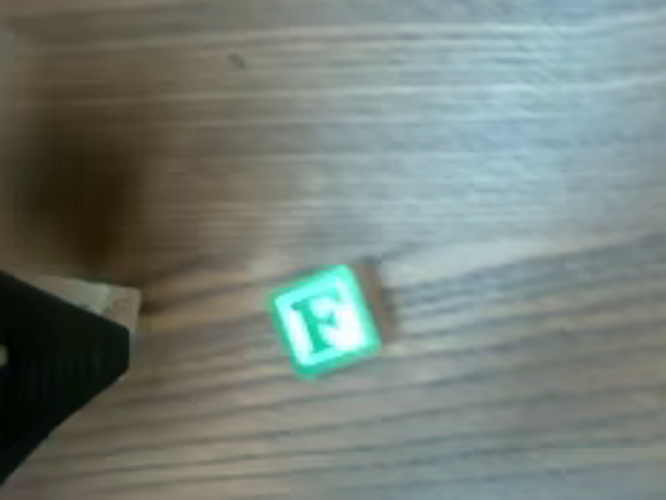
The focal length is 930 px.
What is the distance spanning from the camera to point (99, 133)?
1.132 ft

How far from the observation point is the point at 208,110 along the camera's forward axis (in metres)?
0.336

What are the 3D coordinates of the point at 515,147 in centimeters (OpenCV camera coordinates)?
(6.2, -3.5, 31.4)

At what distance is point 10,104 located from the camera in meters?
0.352

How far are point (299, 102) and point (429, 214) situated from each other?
0.060m

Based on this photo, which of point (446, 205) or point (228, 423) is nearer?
point (446, 205)

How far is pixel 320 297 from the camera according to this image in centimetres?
30.0

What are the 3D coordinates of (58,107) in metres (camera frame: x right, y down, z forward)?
(-0.101, -0.053, 0.348)

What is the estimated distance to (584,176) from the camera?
30.9 centimetres

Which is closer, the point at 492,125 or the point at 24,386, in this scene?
the point at 24,386

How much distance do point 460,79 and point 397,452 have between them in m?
0.132

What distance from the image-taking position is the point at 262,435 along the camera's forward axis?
338mm

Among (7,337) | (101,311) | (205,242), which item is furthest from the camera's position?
(205,242)

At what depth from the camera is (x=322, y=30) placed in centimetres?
32.5

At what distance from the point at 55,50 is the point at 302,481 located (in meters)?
0.181

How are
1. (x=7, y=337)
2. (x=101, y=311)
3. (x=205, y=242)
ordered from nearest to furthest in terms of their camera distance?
1. (x=7, y=337)
2. (x=101, y=311)
3. (x=205, y=242)

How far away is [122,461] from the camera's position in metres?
0.350

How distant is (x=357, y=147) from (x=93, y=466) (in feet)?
0.506

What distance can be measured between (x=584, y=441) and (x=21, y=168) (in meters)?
0.226

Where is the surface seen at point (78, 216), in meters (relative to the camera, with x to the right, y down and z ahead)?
(-0.093, -0.012, 0.348)

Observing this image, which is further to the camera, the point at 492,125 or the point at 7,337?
the point at 492,125

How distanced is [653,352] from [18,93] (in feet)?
0.807

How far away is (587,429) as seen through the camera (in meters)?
0.314
